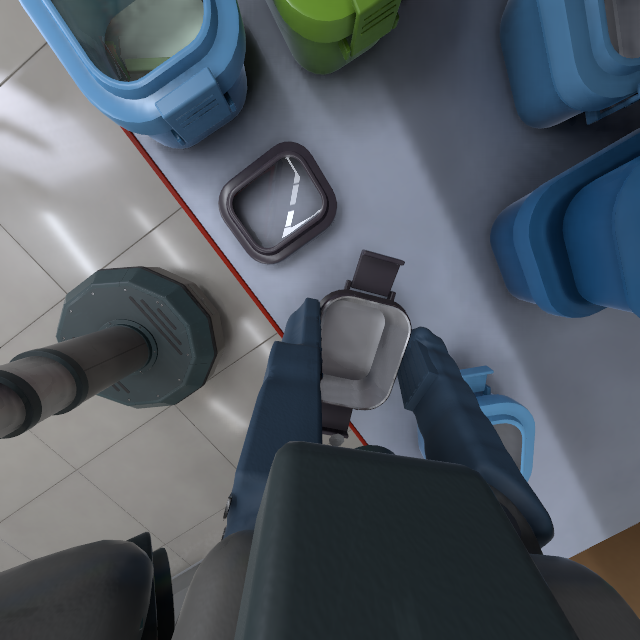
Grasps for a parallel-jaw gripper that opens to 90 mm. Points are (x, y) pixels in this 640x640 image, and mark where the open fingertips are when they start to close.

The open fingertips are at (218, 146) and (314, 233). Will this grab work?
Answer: No

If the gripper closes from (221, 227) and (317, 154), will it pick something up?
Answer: Yes

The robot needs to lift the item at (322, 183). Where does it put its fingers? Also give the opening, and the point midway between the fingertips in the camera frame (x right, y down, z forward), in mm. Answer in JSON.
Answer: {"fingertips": [[232, 242], [328, 173]], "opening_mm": 90, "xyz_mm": [-31, -85, 173]}

